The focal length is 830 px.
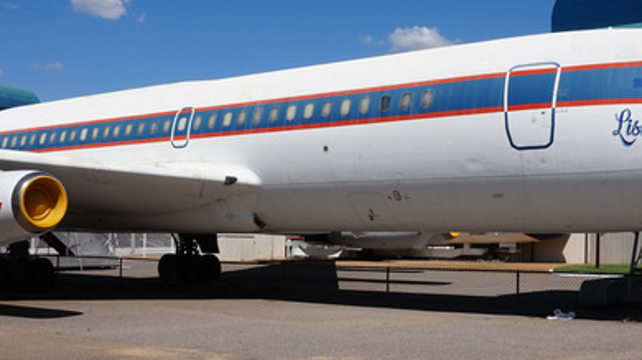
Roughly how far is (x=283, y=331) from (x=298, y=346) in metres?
1.51

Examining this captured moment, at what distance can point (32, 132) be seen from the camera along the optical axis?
66.6 ft

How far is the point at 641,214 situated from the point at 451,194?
2.87 metres

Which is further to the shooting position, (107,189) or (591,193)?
(107,189)

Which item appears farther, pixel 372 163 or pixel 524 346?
pixel 372 163

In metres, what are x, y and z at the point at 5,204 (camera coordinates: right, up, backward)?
(-4.93, -0.39, -13.19)

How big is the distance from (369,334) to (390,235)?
10.2m

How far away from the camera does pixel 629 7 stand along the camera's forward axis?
29185 millimetres

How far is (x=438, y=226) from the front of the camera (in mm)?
13985

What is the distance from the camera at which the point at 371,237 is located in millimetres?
21557

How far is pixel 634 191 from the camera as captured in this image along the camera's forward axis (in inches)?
452

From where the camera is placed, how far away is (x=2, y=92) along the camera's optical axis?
3569cm

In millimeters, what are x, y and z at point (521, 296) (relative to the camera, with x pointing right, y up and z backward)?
(4457, -2603, -18148)

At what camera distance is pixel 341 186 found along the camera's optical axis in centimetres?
1425

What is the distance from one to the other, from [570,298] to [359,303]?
468 cm

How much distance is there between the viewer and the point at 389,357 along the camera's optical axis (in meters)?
9.23

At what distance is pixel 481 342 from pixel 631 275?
5820mm

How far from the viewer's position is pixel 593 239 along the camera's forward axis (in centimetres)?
3731

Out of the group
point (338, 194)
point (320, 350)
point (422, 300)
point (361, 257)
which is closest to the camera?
point (320, 350)

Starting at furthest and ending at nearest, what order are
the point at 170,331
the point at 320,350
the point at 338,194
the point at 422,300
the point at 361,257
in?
the point at 361,257
the point at 422,300
the point at 338,194
the point at 170,331
the point at 320,350

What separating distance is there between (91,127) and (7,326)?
7.30 m

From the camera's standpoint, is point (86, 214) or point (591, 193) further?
point (86, 214)

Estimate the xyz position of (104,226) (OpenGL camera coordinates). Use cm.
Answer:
(-477, -103, -1849)
